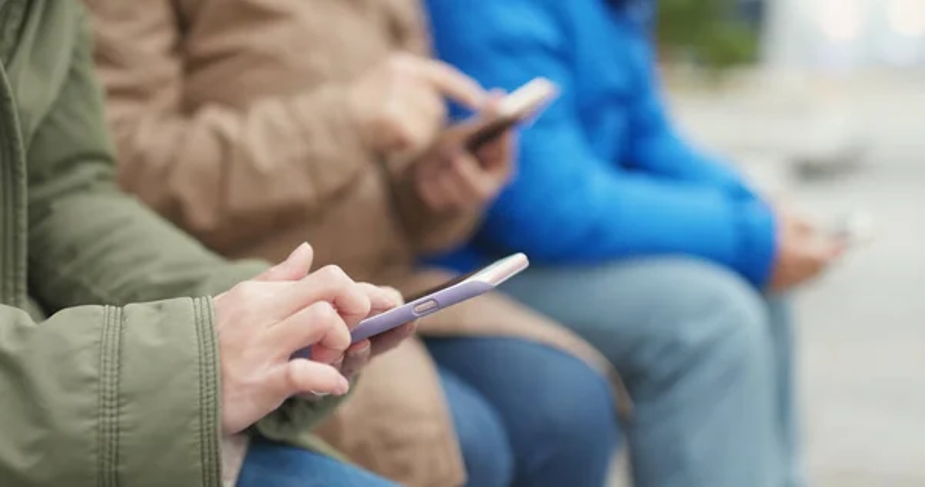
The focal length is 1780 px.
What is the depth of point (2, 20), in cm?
123.8
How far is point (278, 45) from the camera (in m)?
1.615
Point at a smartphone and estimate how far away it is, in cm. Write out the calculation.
Location: (443, 296)
Edges: (350, 336), (528, 261)
Size in pixels = √((528 - 350)² + (336 - 261)²) = 193 px
Physical size ≈ 12.0 cm
Depth = focal length × physical size / size in pixels = 1780 × 12.0 / 193 = 110.7 cm
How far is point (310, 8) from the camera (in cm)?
165.1
